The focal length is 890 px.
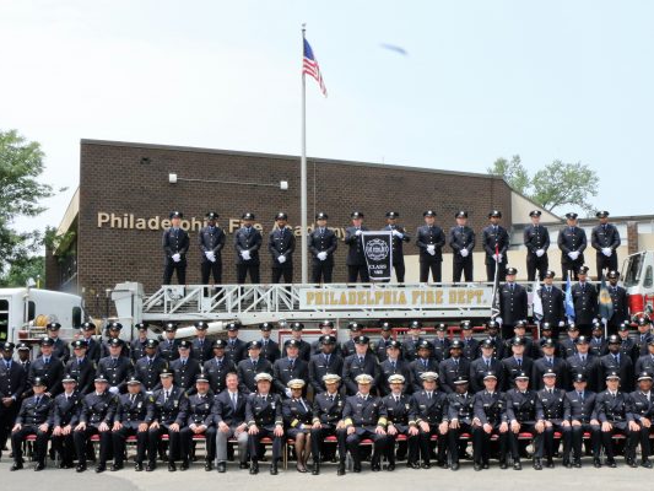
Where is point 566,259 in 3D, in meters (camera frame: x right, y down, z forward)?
(4.57, 0.27, 17.03)

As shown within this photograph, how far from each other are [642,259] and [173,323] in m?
8.91

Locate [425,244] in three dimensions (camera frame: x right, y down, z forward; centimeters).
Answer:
(193, -1, 1756)

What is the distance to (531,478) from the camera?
11.5 metres

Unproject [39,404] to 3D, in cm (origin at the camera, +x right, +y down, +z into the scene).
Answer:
(-423, 234, 1328)

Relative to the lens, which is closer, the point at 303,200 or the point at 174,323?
the point at 174,323

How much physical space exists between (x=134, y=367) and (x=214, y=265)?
11.7 feet

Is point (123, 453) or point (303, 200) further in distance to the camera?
point (303, 200)

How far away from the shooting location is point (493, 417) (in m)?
12.9

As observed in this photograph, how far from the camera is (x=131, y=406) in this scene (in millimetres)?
13063

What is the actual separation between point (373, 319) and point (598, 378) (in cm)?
401

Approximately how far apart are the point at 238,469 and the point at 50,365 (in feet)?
11.9

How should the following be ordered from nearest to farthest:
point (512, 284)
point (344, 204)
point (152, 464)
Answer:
point (152, 464) < point (512, 284) < point (344, 204)

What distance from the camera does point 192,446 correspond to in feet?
43.0

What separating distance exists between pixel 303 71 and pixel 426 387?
37.5 ft

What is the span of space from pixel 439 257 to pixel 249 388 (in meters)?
5.55

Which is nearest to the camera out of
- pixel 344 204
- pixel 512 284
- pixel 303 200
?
pixel 512 284

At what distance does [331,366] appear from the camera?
45.9ft

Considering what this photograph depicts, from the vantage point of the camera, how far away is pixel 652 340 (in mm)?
14024

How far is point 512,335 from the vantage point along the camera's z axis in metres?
15.6

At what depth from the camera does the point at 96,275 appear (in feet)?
82.7

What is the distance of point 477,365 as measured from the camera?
13748 millimetres

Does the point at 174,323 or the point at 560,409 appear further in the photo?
the point at 174,323
